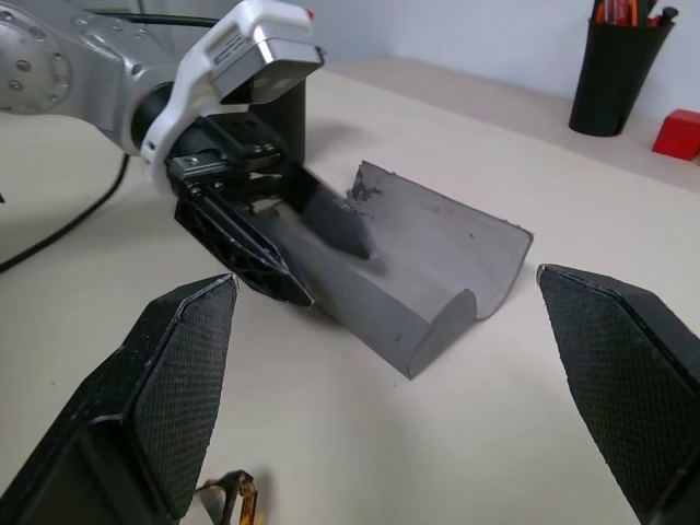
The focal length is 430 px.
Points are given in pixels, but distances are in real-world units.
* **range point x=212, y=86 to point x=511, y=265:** 186 mm
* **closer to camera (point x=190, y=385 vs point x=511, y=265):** Point x=190, y=385
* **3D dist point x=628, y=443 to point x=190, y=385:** 72 mm
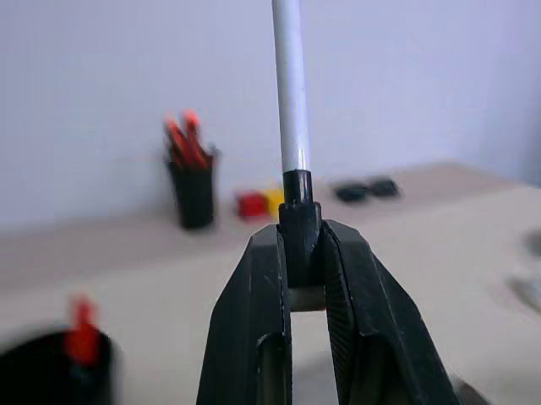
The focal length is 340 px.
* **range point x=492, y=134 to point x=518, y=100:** 109 mm
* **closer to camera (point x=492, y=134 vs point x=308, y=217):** Point x=308, y=217
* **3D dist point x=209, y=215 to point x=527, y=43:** 887 mm
